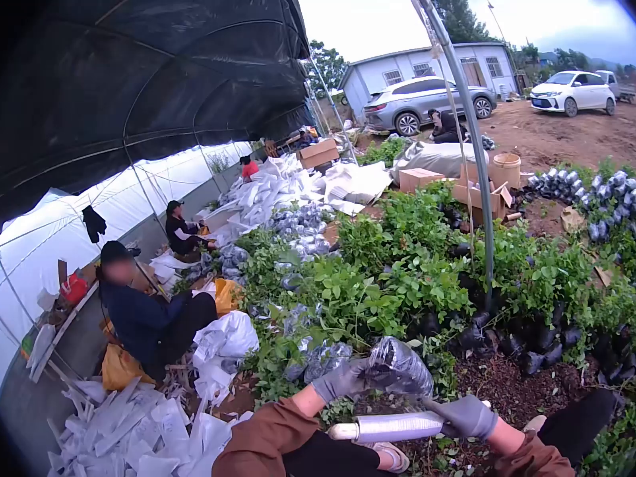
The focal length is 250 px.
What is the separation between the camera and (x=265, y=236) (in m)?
2.02

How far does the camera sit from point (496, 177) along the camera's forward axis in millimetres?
1590

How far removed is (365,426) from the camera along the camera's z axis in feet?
0.93

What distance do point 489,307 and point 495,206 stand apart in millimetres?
1035

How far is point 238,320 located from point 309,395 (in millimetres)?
962

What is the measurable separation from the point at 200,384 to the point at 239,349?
1.030 feet

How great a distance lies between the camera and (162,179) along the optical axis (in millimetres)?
3653

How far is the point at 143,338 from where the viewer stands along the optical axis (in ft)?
2.86

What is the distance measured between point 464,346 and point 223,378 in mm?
1144

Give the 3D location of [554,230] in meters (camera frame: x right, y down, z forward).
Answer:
(1.814, -0.084, 1.211)

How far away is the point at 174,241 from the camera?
9.578 feet

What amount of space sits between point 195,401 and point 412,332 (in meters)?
1.16

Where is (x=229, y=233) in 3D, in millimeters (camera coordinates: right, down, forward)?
(-1060, -61, 2815)

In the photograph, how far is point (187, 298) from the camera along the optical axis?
1195 mm

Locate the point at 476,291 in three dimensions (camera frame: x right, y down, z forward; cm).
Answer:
(68.4, 22.8, 88.0)

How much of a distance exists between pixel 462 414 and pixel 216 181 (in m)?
5.83

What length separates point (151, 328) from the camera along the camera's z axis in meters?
0.88

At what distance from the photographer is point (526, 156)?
1935mm
